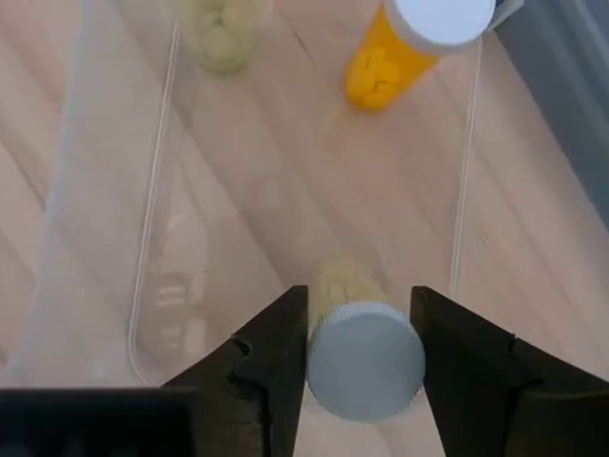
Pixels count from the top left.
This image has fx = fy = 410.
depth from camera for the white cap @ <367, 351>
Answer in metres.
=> 0.087 metres
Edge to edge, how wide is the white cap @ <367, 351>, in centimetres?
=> 2.5 centimetres
